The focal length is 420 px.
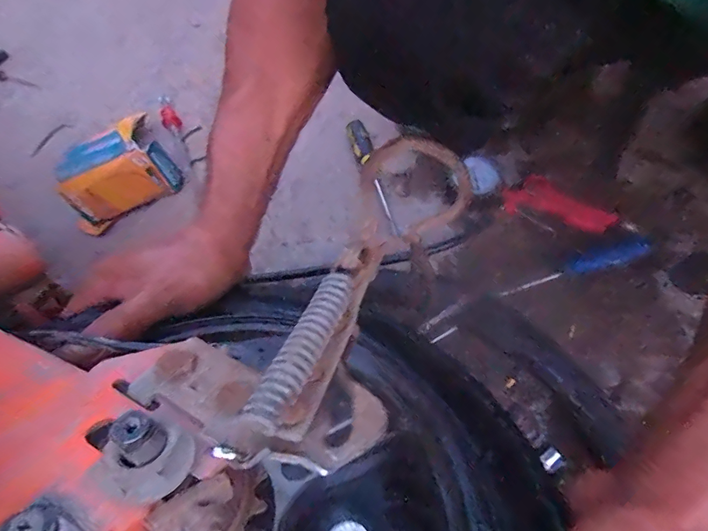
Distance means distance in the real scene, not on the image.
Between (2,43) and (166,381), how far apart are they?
97.3 cm

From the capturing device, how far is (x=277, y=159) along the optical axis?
33.0 cm

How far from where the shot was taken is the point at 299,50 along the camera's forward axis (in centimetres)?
32.3

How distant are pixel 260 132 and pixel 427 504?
0.272 meters

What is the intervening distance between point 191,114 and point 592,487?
2.240ft

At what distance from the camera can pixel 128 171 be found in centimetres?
55.0

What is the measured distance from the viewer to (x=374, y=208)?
541 millimetres

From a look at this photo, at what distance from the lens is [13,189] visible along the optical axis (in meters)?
0.648

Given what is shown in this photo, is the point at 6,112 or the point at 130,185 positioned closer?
the point at 130,185

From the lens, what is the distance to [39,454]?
0.155 m

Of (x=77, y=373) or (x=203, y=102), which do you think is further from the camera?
(x=203, y=102)

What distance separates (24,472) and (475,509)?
19.5 cm

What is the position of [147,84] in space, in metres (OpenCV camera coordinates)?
(-0.334, -0.297, 0.718)

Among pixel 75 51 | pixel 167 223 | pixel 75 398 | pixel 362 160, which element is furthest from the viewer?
pixel 75 51

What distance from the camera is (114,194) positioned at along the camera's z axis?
562 millimetres

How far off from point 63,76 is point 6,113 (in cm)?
12.1

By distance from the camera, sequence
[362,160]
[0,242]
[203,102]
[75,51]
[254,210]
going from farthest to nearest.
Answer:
[75,51]
[203,102]
[362,160]
[0,242]
[254,210]

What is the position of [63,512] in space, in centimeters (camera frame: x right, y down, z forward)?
(-8.8, 7.6, 13.7)

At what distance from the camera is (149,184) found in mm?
574

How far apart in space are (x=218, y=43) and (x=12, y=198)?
412 millimetres

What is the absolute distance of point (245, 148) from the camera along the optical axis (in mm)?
317

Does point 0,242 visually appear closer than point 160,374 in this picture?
No

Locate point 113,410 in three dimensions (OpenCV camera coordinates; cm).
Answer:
(-9.0, 5.5, 16.8)
